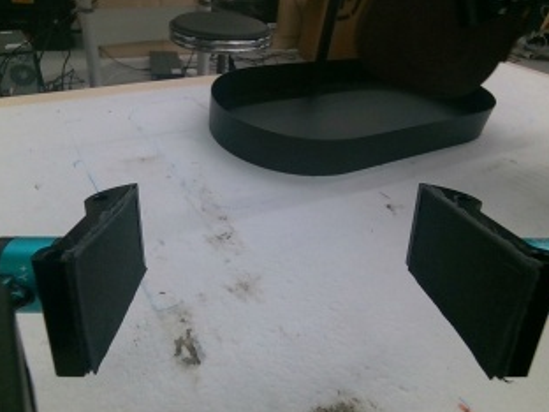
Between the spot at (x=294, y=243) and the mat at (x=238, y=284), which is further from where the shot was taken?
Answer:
the spot at (x=294, y=243)
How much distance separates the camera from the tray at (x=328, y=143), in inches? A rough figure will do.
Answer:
11 inches
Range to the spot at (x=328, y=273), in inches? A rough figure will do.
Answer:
8 inches
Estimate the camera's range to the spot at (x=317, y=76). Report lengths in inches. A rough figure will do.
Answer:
16 inches
